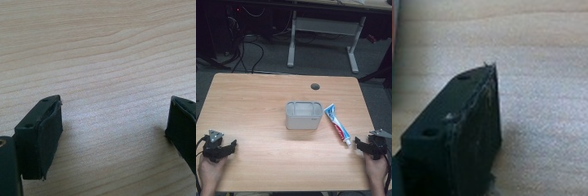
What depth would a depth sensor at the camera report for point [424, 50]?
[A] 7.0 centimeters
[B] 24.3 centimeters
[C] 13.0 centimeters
[C]

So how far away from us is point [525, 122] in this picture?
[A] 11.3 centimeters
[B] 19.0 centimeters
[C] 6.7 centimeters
[A]

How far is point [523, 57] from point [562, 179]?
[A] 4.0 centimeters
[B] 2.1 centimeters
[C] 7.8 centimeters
[A]

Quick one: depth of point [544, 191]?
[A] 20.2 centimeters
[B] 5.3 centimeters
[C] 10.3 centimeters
[C]

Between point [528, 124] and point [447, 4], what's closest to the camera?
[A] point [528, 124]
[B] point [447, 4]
[A]

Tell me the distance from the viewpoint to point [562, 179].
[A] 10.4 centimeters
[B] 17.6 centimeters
[A]

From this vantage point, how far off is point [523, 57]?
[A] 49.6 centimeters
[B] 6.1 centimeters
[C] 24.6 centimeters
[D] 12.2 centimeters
[D]

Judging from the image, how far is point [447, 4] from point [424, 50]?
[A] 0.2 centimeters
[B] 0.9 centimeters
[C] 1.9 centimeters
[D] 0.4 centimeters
[C]

